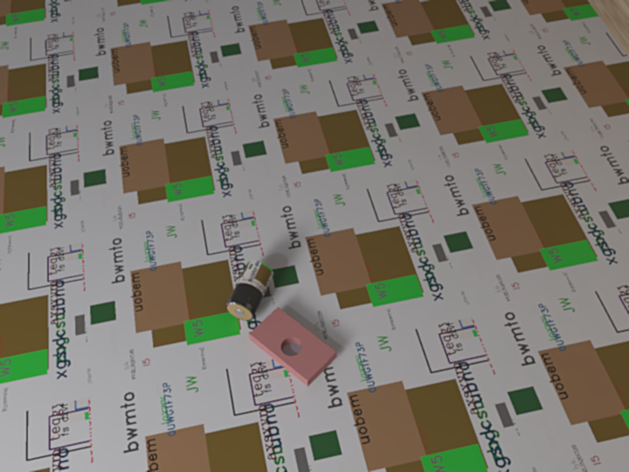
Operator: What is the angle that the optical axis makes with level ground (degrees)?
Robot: 52°.
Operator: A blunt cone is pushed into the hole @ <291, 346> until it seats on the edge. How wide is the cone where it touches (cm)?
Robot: 2.3 cm.
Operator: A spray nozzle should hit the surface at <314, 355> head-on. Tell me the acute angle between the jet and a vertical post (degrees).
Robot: 0°.
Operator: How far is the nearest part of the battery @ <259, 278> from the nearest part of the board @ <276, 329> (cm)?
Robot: 1.1 cm.
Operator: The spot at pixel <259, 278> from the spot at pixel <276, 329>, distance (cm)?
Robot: 6.1 cm.
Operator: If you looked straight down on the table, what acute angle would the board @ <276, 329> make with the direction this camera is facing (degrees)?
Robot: 45°.
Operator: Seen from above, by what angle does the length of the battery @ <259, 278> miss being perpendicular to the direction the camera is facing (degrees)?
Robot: 70°.
